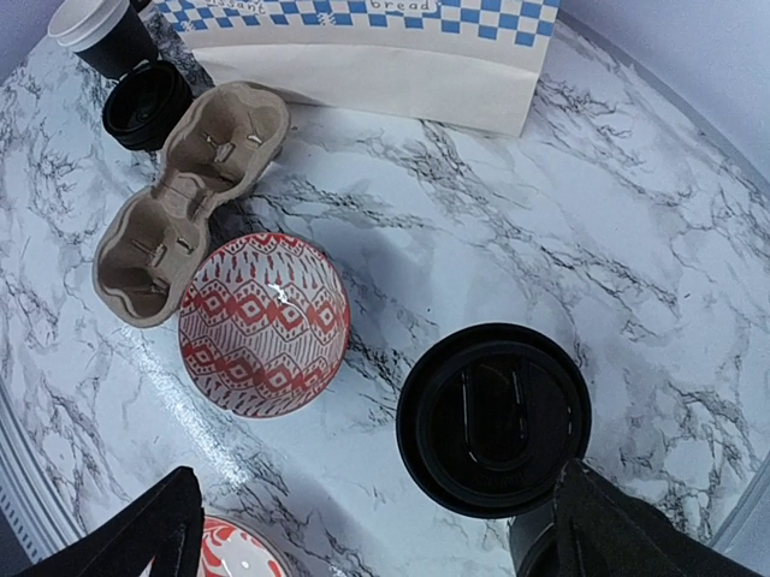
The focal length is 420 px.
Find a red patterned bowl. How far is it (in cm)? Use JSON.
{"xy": [266, 311], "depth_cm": 29.7}
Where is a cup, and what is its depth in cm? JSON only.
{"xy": [102, 30], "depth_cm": 28.6}
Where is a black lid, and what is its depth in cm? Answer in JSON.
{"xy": [493, 417], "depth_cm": 16.0}
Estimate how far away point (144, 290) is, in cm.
31.3
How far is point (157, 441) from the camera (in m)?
0.295
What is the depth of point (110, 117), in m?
0.324
